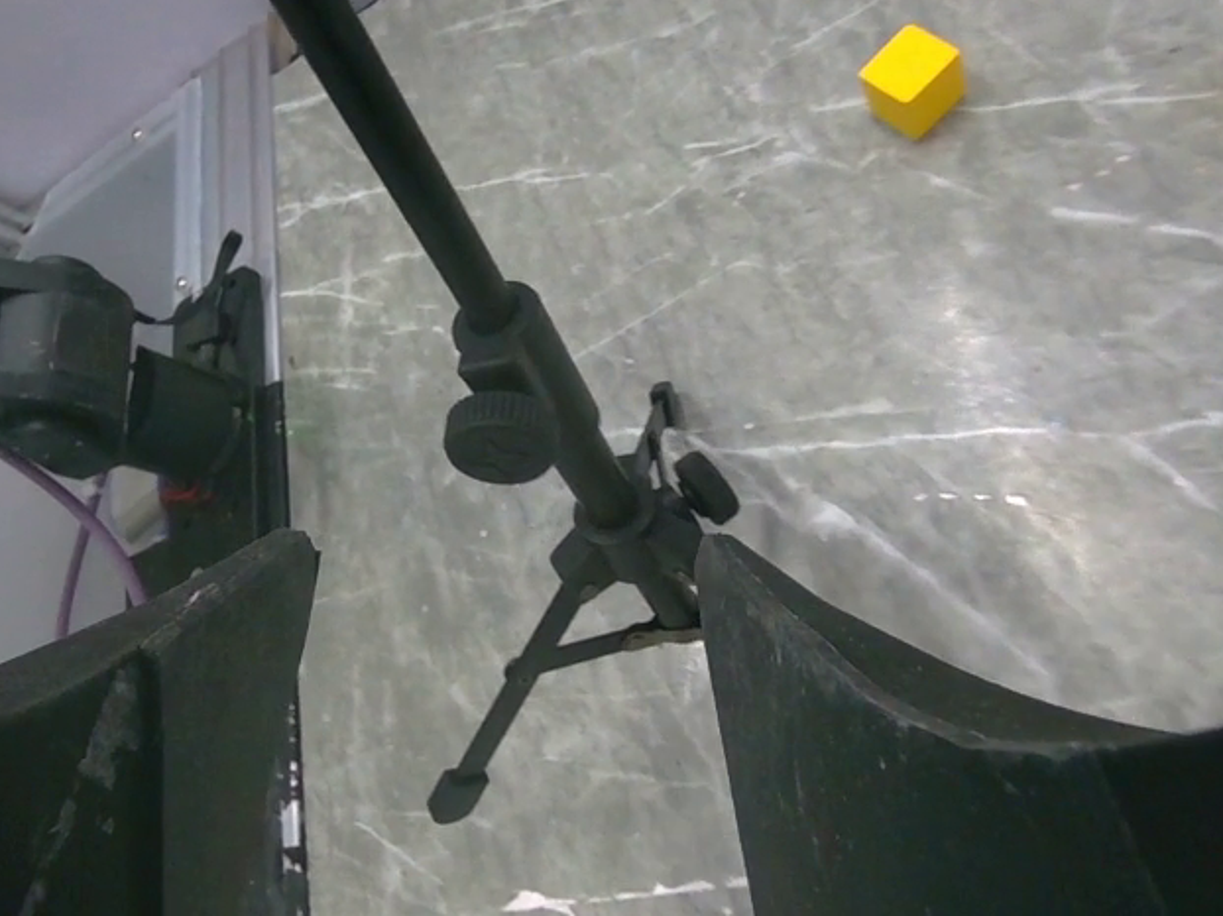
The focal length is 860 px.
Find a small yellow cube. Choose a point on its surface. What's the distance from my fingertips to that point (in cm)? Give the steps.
Where the fingertips would meet: at (501, 547), depth ≈ 14.9 cm
Small yellow cube: at (915, 69), depth ≈ 30.5 cm
Ahead = object depth − fingertip depth = 30.5 − 14.9 = 15.6 cm
Right of the fingertips ≈ 14.3 cm
Down from the fingertips ≈ -15.2 cm
Total distance = √(ahead² + right² + down²) = √(15.6² + 14.3² + (-15.2)²) = 26.1 cm
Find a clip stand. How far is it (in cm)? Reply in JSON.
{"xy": [522, 429], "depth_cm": 16.8}
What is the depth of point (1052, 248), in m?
0.290
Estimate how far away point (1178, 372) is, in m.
0.262
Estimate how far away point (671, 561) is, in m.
0.225
